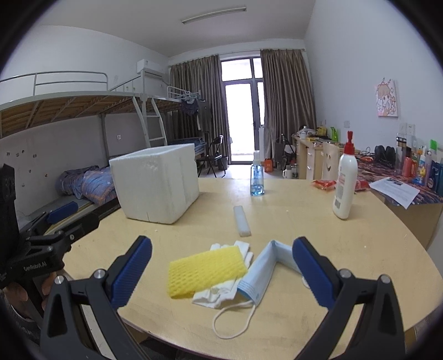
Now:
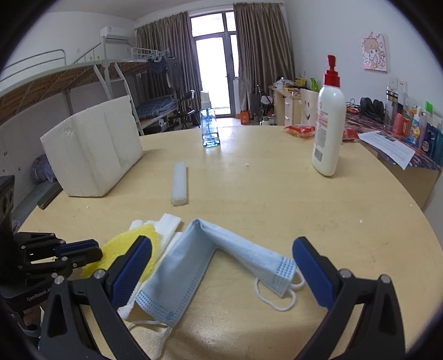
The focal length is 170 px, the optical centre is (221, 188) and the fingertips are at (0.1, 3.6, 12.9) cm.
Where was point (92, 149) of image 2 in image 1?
[169, 184]
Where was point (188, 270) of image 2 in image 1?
[266, 271]
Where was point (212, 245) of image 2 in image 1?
[275, 259]
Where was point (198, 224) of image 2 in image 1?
[274, 243]
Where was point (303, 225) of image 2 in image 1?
[327, 251]
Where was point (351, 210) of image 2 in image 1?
[360, 242]
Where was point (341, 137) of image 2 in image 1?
[354, 191]
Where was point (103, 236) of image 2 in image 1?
[182, 254]
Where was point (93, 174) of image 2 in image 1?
[168, 205]
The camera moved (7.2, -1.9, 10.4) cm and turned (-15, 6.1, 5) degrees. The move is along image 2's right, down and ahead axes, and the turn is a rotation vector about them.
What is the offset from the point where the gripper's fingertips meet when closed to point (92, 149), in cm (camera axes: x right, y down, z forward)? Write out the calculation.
In image 1: (169, 184)
Lens distortion: too large to triangulate
Depth by eye ≈ 22.5 cm
Right of the camera ≈ -22.3 cm
Down from the camera ≈ -6.8 cm
Offset = (right, down, depth) - fingertips = (-22.3, -6.8, 22.5) - (0.1, 3.6, 12.9) = (-22.4, -10.4, 9.6) cm
Between the fingers? no
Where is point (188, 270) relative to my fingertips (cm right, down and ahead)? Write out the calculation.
In image 1: (266, 271)
Lens distortion: too large to triangulate
Depth by eye ≈ 12.6 cm
Right of the camera ≈ -2.7 cm
Down from the camera ≈ 6.7 cm
Offset = (right, down, depth) - fingertips = (-2.7, 6.7, 12.6) - (0.1, 3.6, 12.9) = (-2.8, 3.1, -0.3) cm
Between the fingers? no
